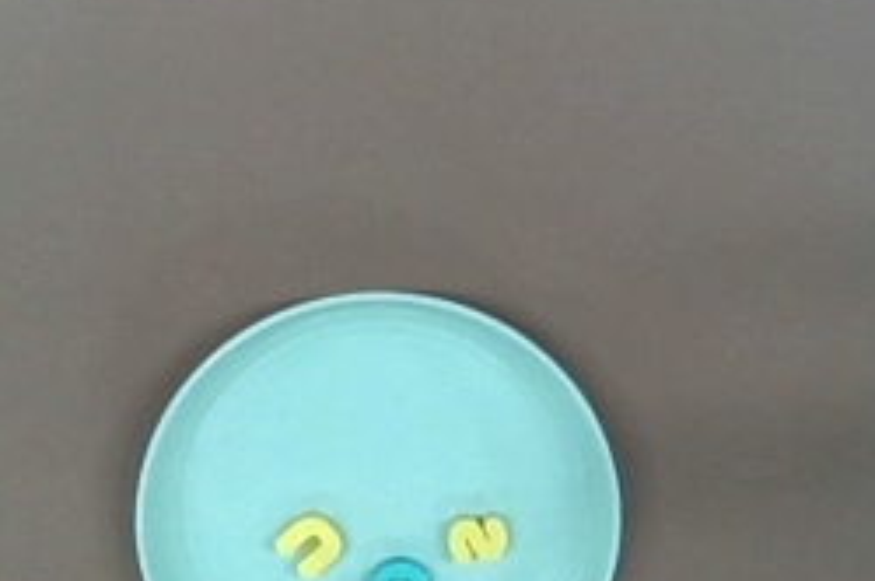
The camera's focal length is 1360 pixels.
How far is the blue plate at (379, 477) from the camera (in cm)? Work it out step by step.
Real span: about 19.8 cm
Opposite edges: (138, 521), (617, 521)
Apparent span = 617 - 138 = 479 px
Depth = focal length * real span / apparent span = 1360 * 19.8 / 479 = 56.2 cm
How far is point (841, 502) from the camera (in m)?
0.582
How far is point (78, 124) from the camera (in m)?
0.541
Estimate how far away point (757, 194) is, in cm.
55.3
